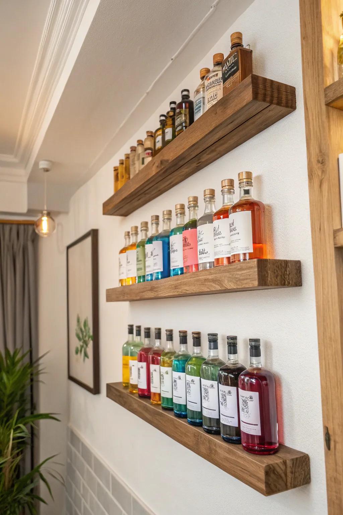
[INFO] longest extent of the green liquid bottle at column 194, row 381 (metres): 0.24
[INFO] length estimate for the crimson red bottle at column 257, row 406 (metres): 0.25
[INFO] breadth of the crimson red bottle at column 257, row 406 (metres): 0.08
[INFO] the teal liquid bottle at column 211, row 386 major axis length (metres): 0.24
